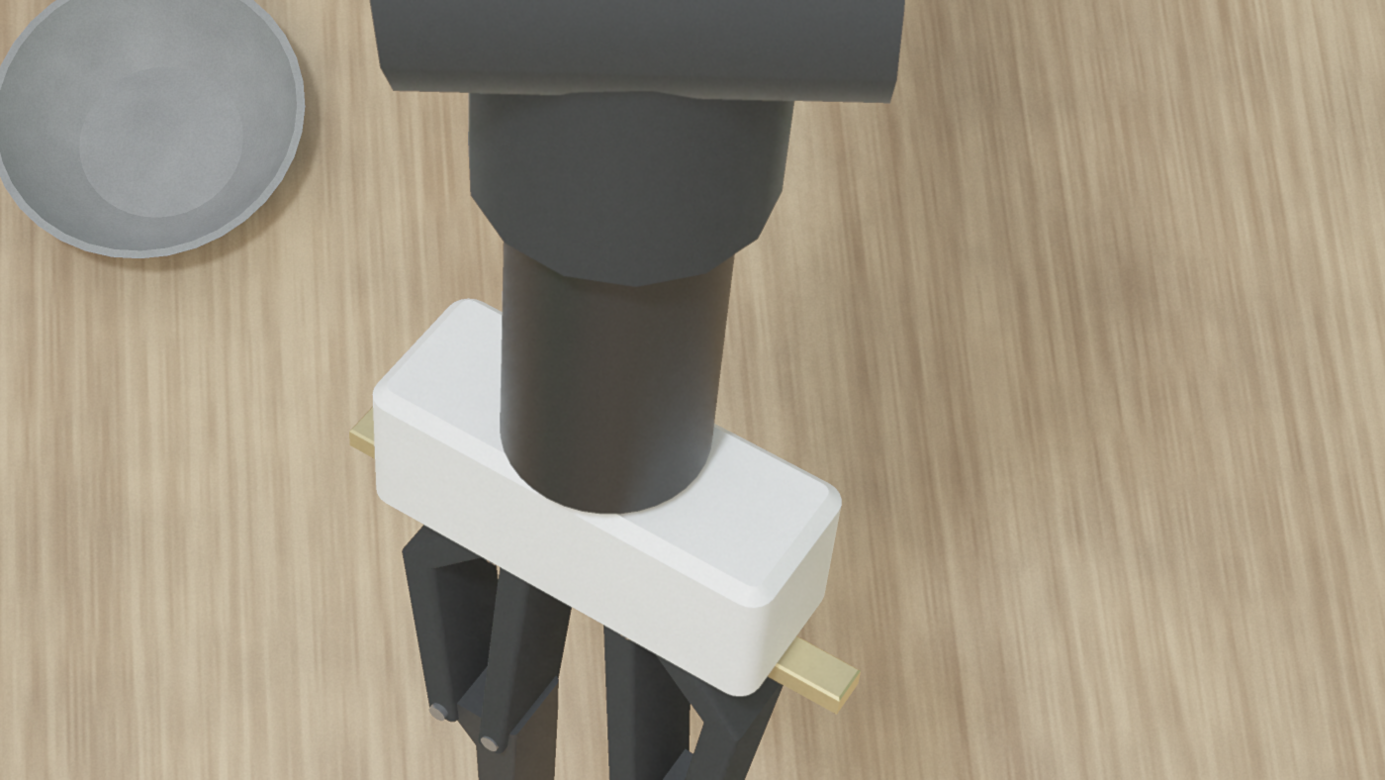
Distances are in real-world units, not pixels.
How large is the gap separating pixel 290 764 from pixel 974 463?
268mm

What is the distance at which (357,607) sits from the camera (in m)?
0.95

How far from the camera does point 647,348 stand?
48.4 centimetres

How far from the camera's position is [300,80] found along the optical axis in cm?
97.9

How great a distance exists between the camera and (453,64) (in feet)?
1.35

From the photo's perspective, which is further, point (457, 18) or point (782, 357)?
point (782, 357)

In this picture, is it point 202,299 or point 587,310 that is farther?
point 202,299

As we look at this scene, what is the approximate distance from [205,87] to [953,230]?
11.41 inches

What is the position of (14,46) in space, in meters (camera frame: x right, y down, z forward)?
(-0.253, -0.128, 0.984)

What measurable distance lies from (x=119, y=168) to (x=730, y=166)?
0.60 m

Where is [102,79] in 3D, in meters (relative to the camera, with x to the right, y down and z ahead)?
(-0.225, -0.118, 1.008)

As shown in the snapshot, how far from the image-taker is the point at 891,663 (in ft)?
3.09

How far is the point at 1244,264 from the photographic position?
0.99 m

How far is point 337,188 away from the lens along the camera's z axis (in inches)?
39.38

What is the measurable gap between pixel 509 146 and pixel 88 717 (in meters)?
0.55

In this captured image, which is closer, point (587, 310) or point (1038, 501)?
point (587, 310)

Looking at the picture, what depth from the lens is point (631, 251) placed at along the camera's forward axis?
17.82 inches
